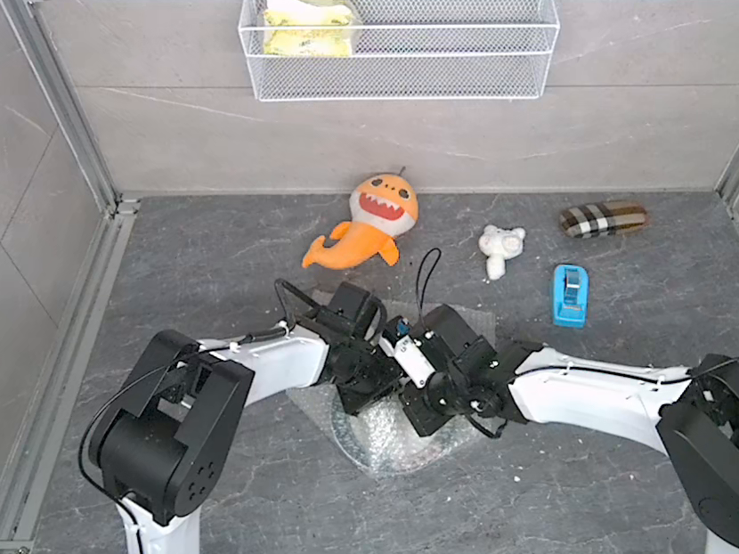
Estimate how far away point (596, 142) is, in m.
1.18
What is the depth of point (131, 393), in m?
0.53
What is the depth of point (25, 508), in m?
0.89
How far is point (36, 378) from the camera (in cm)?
104.6
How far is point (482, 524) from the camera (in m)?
0.85
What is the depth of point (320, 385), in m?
0.72
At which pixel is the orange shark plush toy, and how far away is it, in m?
(383, 205), 1.095 m
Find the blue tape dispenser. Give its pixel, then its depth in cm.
(572, 280), 104.2 cm
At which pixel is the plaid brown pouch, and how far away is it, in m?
(596, 220), 1.143 m
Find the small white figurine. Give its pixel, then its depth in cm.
(498, 245), 110.9 cm
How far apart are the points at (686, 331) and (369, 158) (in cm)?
61.7
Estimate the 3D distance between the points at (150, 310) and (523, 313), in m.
0.61
